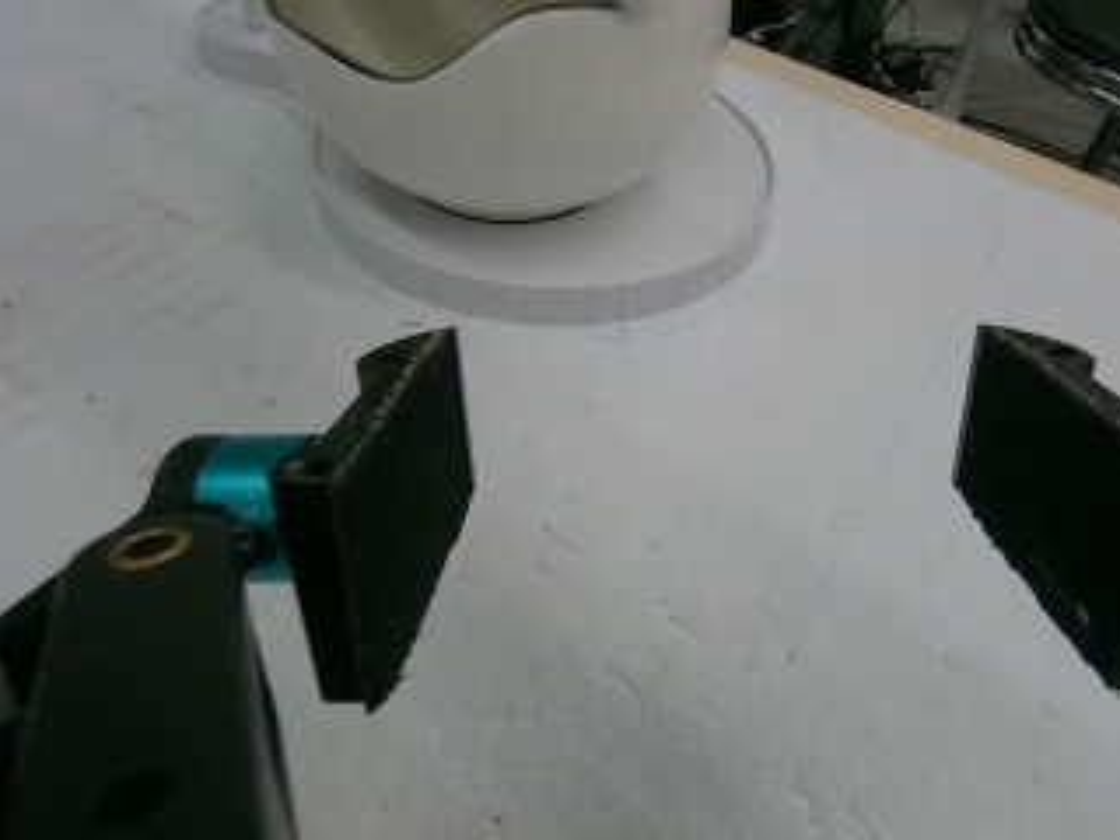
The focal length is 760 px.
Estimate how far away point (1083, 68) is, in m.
0.81
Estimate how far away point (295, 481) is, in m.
0.07
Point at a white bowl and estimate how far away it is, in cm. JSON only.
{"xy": [509, 103], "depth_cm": 18.7}
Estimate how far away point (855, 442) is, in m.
0.22
